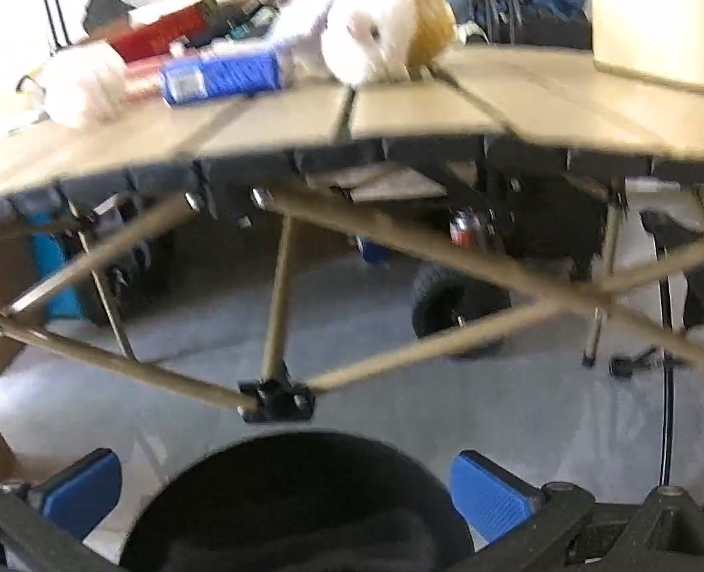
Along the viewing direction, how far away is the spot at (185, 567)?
Around 0.313 meters.
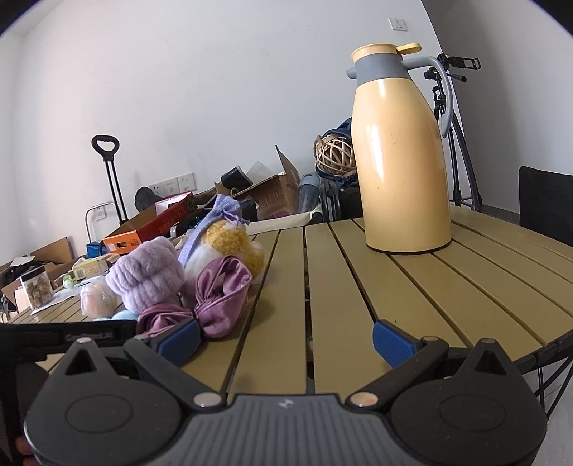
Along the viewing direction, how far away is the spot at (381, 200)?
Around 0.346 meters.
